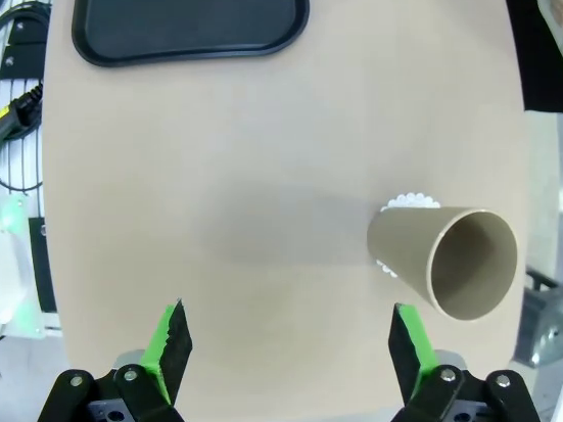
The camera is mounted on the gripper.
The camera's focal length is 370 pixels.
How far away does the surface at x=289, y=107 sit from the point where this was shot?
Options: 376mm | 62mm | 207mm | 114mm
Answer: 376mm
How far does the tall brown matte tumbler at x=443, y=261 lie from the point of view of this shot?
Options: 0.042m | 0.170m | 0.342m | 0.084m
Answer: 0.342m
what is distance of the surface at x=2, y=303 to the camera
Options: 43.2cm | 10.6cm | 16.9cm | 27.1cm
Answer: 43.2cm
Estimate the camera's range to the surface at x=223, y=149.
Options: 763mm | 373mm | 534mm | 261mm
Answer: 373mm
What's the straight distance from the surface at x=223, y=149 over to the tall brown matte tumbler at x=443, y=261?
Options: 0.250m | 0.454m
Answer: 0.250m
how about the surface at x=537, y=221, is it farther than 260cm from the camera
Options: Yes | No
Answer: No
